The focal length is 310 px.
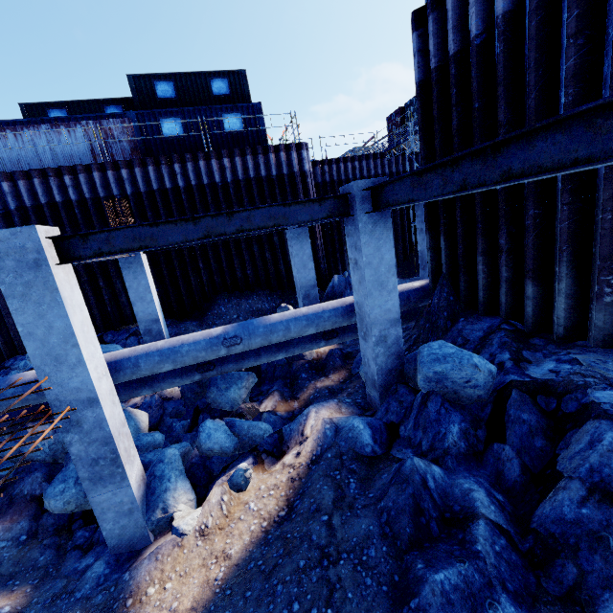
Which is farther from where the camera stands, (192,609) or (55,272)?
(55,272)

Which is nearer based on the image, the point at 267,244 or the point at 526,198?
the point at 526,198

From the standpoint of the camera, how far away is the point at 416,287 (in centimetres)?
800

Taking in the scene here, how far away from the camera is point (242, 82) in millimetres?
17078

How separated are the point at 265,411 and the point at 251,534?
3.16 metres

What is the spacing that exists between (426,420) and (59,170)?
48.9 feet

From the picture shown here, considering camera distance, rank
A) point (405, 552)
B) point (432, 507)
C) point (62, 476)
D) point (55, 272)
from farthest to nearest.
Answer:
point (62, 476) → point (55, 272) → point (432, 507) → point (405, 552)

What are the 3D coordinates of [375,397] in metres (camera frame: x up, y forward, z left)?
(-1.79, 5.99, -1.36)

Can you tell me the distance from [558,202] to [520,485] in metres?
3.83

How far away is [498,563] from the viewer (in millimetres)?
2773

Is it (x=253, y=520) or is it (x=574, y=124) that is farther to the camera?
(x=253, y=520)

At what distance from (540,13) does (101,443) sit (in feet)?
28.2

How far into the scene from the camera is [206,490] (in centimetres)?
589

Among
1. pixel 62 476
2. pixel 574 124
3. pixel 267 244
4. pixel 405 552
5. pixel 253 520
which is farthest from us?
pixel 267 244

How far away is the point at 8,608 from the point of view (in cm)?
442

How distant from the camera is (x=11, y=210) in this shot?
1141cm

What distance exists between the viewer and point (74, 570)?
492 centimetres

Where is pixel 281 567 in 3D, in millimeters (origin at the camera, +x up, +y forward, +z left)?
(-2979, 3498, 290)

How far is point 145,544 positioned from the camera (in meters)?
5.08

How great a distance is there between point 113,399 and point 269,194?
11200mm

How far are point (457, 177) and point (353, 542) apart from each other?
13.5ft

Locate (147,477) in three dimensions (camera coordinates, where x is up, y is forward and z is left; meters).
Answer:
(-3.09, 5.54, 2.86)

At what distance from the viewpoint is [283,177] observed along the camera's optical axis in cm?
1389
